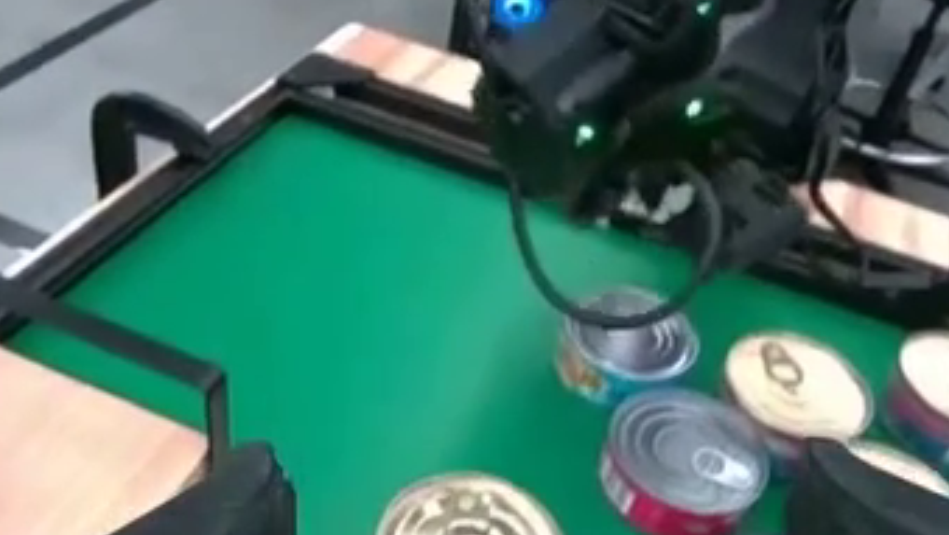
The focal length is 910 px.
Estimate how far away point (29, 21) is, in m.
2.566
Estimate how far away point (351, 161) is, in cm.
71.1
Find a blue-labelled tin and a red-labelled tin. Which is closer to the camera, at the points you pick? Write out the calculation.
Blue-labelled tin: pixel (617, 362), depth ≈ 53.9 cm
Red-labelled tin: pixel (684, 455), depth ≈ 48.5 cm
Compare the depths: 48.5 < 53.9
Closer: red-labelled tin
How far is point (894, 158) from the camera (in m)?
2.458
